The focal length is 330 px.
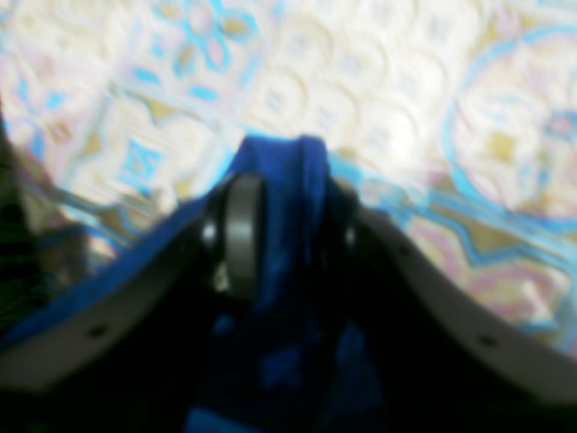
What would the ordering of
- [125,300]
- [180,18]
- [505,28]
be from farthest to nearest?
1. [180,18]
2. [505,28]
3. [125,300]

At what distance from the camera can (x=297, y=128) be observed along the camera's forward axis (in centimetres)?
16.2

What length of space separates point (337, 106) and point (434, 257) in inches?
3.24

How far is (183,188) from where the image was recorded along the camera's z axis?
0.18m

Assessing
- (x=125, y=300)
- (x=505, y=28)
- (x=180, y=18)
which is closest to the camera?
(x=125, y=300)

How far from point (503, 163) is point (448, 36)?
59 millimetres

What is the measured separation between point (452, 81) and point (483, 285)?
8.9 centimetres

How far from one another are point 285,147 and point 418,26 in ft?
0.26

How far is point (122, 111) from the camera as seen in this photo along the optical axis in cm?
19.0

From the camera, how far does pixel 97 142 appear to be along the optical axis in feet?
0.64

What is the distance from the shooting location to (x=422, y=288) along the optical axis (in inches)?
2.65

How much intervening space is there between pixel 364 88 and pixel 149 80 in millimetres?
119

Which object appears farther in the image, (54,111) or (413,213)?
(54,111)

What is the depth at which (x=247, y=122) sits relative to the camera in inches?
6.65

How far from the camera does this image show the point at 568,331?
0.431 feet

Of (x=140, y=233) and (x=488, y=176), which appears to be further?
(x=140, y=233)

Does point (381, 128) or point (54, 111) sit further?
point (54, 111)

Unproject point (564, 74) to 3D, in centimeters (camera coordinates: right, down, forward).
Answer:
(11.0, -5.7, 13.0)

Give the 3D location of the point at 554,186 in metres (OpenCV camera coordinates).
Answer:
(0.107, -0.012, 0.132)

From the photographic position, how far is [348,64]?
0.15 metres

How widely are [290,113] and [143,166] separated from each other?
0.293ft

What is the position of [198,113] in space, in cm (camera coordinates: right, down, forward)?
(-4.9, -5.5, 17.7)

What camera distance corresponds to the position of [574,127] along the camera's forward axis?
0.425ft
